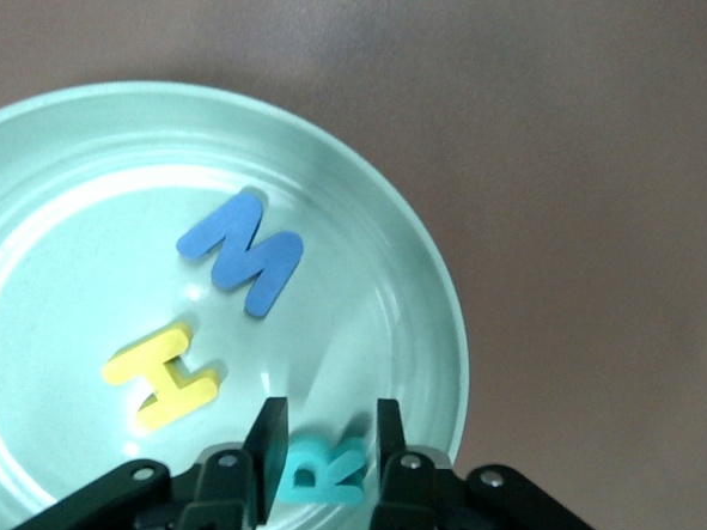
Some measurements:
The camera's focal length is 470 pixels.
From the lens, the spot at pixel (203, 233) is about 159 mm away.
From the lens, the spot at pixel (513, 352) is about 192 mm away.
From the lens, the spot at pixel (428, 440) is about 173 mm away.
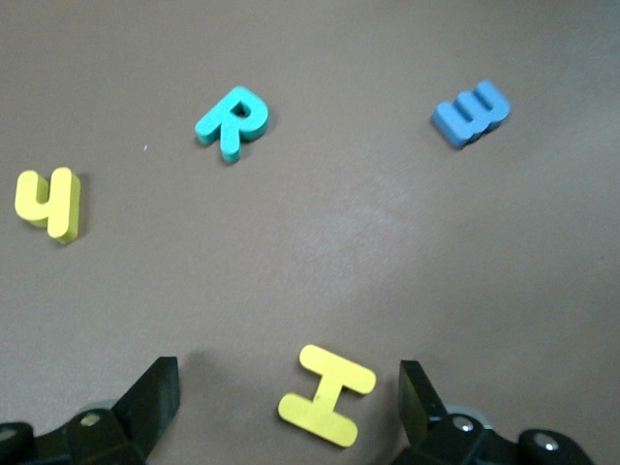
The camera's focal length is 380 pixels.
From the lens, the spot at pixel (315, 77) is about 201 mm away.
From the lens, the spot at pixel (190, 260) is about 166 mm away.
From the lens, the spot at pixel (69, 284) is about 159 mm away.
